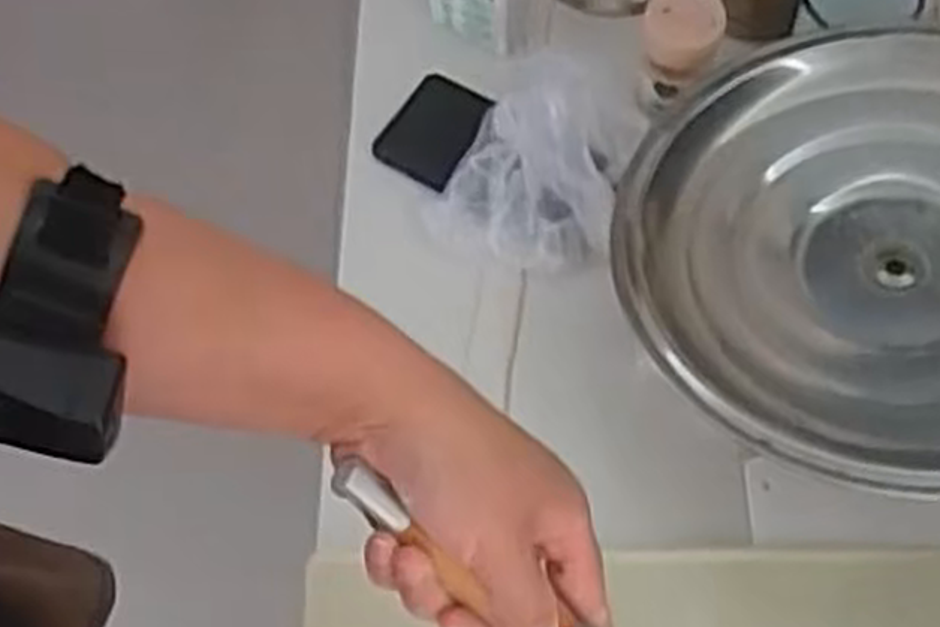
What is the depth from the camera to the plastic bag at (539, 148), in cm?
72.2
